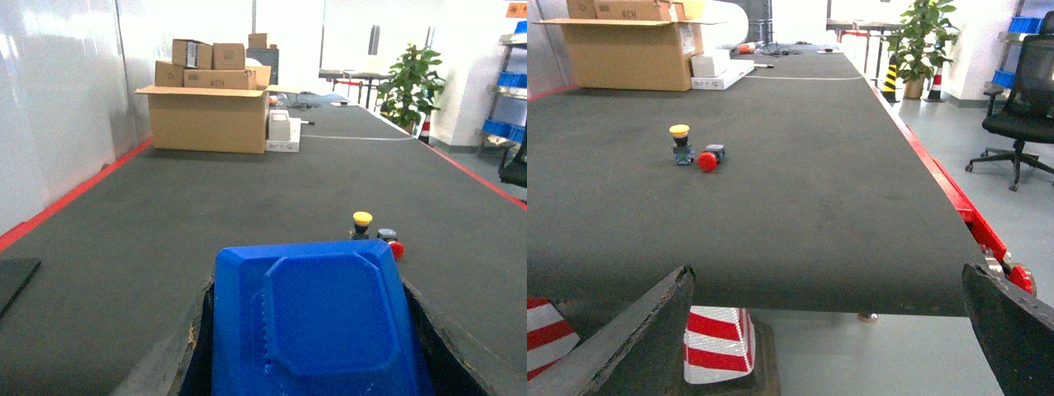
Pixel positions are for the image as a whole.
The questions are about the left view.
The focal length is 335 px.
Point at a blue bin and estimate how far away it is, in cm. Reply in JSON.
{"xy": [312, 318], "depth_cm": 7.2}
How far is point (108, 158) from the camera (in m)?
1.199
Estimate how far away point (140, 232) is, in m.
0.766
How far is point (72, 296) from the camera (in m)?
0.564
